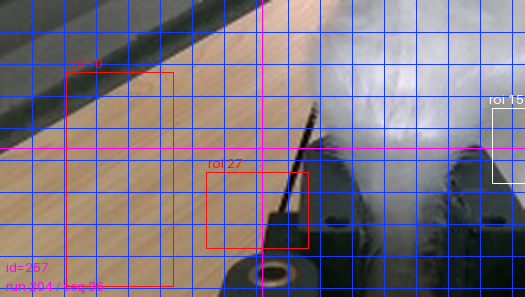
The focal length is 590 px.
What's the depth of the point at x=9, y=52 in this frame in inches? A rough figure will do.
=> 59
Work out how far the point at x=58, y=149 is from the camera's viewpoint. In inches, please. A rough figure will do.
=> 16
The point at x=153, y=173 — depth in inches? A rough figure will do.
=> 15
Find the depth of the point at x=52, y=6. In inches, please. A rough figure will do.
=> 63
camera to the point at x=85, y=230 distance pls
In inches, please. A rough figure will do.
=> 14
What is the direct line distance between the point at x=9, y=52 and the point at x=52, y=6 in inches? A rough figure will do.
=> 7
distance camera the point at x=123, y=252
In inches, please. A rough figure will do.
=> 14
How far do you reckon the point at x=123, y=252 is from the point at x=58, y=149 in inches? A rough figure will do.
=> 4
